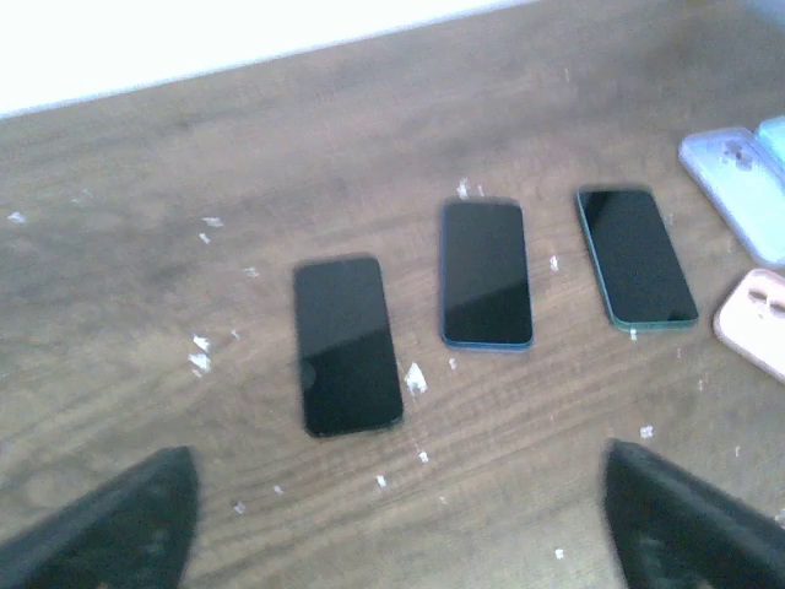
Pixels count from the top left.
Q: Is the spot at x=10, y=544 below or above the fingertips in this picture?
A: Below
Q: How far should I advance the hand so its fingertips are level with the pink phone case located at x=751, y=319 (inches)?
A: Approx. 10.5 inches
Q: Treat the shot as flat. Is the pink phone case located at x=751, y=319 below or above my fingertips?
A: Above
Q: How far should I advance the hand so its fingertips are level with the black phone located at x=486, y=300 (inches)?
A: Approx. 10.9 inches
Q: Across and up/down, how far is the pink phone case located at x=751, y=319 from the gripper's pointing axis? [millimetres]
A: Right 283 millimetres, down 104 millimetres
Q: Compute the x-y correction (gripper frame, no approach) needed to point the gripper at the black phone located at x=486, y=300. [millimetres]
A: Right 70 millimetres, down 92 millimetres
